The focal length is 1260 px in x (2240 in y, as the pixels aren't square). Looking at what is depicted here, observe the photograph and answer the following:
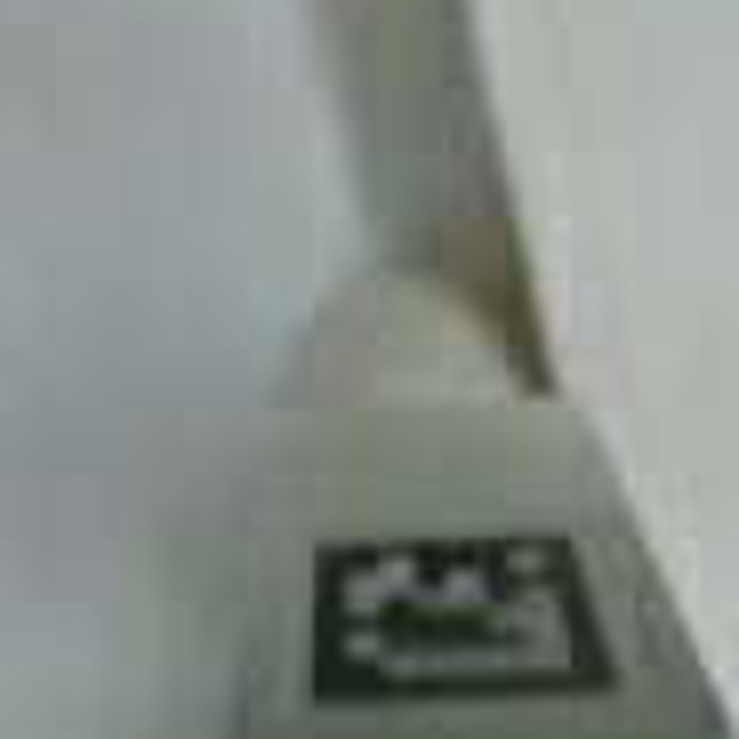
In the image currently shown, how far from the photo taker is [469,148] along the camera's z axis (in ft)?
0.497

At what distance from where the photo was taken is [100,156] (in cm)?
15.0

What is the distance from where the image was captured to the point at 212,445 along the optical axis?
156 millimetres

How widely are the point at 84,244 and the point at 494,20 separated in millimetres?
55

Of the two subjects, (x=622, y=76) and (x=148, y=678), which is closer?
(x=622, y=76)

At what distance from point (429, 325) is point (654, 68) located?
31mm

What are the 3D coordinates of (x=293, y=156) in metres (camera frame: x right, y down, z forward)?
(-0.009, -0.014, 0.151)

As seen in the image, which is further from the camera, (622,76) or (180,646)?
(180,646)

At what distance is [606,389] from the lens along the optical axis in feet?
0.427

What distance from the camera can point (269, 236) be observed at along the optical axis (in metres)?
0.152

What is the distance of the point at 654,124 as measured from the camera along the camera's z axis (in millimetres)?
126

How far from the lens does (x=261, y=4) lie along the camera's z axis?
0.149 m

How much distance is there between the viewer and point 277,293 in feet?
0.503

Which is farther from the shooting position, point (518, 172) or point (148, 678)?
point (148, 678)

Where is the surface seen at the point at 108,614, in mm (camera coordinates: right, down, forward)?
(-33, 17, 158)

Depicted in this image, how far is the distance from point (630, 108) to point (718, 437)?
0.022 metres

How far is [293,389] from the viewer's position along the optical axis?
0.506ft

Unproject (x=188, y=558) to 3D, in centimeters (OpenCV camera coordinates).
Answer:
(-2.3, 1.3, 15.8)

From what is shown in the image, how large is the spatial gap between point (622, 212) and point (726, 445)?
0.018 meters
